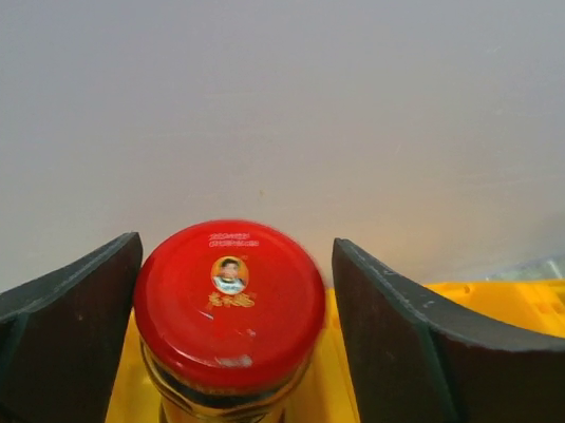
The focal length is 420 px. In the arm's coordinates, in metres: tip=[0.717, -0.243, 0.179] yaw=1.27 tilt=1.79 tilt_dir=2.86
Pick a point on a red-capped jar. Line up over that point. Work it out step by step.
Red-capped jar: at (229, 293)
Going straight down, the gripper lands at: (236, 245)
Offset right in the picture ≈ -0.001 m
Offset up in the picture ≈ -0.024 m
Picture right, in the arm's axes = (cos(yaw), sin(yaw)) = (cos(1.27), sin(1.27)) = (0.296, 0.955)
Picture up, in the arm's axes = (-sin(yaw), cos(yaw)) = (-0.955, 0.296)
Move = offset right × picture right + offset up × picture up = -0.001 × (0.296, 0.955) + (-0.024) × (-0.955, 0.296) = (0.023, -0.008) m
New position = tip + move = (0.717, -0.243) + (0.023, -0.008) = (0.740, -0.251) m
Distance to move = √(0.023² + (-0.008)²) = 0.024 m
Already lined up (within 0.02 m)? 0.024 ≥ 0.02, so no
